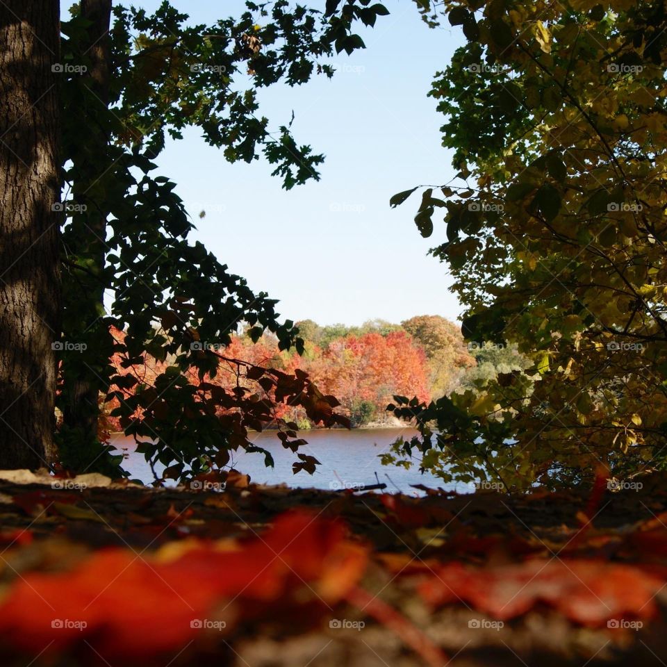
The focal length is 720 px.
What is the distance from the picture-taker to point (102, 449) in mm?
5387

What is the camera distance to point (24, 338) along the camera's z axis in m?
3.71

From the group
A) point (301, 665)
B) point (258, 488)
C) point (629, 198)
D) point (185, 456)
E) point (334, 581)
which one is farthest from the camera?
point (185, 456)

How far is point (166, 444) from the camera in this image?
185 inches

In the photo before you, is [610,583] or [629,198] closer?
[610,583]

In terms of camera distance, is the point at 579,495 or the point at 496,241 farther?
the point at 496,241

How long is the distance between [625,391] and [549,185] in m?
3.99

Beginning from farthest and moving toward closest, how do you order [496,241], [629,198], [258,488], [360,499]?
[496,241], [629,198], [258,488], [360,499]

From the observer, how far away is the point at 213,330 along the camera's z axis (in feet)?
17.4

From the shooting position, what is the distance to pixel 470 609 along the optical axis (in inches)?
42.6

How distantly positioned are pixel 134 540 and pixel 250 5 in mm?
8856

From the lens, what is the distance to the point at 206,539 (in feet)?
4.34

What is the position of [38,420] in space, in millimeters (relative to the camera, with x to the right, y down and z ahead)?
(-1528, 448, 3719)

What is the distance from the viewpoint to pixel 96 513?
1793 mm

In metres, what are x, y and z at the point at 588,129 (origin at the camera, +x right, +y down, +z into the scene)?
(1.32, -1.06, 3.71)

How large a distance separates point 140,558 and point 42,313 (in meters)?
2.99

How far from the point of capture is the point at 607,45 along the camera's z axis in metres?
4.62

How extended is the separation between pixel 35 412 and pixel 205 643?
3.08 metres

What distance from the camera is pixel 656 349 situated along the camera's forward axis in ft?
12.5

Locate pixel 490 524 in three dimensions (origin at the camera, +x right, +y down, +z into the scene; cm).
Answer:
(39, 48, 179)

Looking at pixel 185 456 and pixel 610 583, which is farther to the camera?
pixel 185 456

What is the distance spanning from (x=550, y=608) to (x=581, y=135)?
3.20 metres

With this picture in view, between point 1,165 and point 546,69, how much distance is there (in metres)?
2.83
